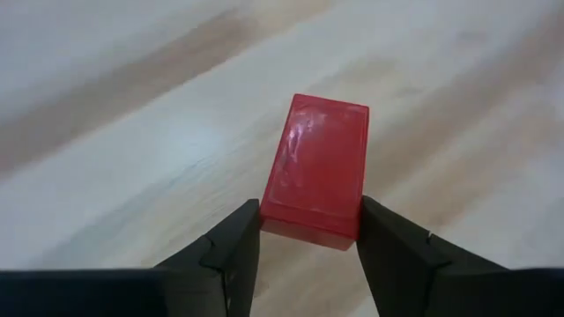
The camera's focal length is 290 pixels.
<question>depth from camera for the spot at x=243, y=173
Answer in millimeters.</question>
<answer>179 millimeters.</answer>
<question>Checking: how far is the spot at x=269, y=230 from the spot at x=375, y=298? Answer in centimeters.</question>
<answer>Somewhere around 4.0 centimeters.</answer>
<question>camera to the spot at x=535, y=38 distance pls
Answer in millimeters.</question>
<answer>Close to 242 millimeters.</answer>
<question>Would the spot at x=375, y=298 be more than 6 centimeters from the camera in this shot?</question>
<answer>Yes</answer>
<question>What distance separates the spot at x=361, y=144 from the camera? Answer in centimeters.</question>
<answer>Somewhere near 10.5 centimeters.</answer>
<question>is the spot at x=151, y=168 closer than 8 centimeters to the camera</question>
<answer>No</answer>
